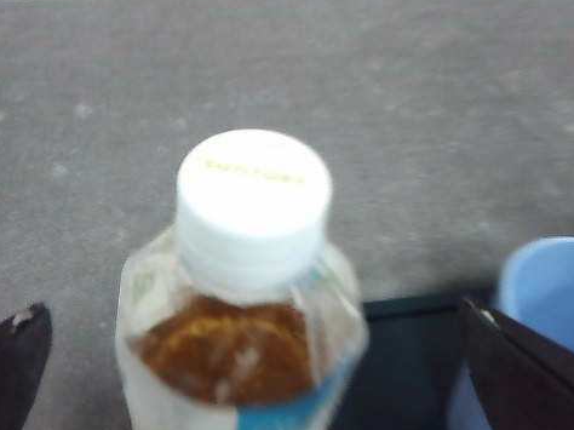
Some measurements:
**How wide must the gripper open to fit around the white cap in mm?**
28 millimetres

**Report the depth value at the bottle.
Options: 184 millimetres | 116 millimetres | 462 millimetres | 292 millimetres**
116 millimetres

